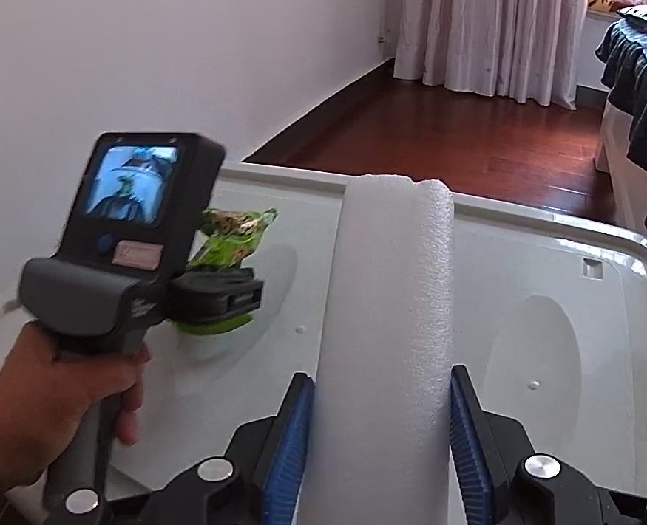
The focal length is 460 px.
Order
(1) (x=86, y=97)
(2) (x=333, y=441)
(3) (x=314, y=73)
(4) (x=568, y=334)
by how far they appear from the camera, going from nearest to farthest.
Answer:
(2) (x=333, y=441)
(4) (x=568, y=334)
(1) (x=86, y=97)
(3) (x=314, y=73)

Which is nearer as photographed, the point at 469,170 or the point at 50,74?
the point at 50,74

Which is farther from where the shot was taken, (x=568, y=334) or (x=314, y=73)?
(x=314, y=73)

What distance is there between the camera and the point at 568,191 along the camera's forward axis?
1155mm

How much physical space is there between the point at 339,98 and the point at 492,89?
669mm

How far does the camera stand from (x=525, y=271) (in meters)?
0.368

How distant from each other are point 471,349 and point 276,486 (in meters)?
0.261

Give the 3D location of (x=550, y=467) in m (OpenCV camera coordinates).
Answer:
(0.039, 0.037, 0.068)

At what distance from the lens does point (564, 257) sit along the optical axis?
1.238 feet

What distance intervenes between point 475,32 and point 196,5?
1243 mm

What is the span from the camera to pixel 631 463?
8.48 inches

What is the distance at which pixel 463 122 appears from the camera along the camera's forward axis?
1.573m

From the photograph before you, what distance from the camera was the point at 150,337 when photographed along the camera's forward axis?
34.6 centimetres

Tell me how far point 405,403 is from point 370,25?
1.904 meters

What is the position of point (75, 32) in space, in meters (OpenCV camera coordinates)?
(-0.435, -0.389, 0.623)

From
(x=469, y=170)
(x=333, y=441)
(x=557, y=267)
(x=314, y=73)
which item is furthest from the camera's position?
(x=314, y=73)

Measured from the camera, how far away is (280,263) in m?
0.406

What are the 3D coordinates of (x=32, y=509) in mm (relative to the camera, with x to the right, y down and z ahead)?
(-196, 155, 220)

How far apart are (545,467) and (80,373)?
0.197 meters

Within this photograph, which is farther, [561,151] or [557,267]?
[561,151]

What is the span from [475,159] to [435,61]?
0.719 metres

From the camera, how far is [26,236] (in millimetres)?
650

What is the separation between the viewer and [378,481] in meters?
0.098
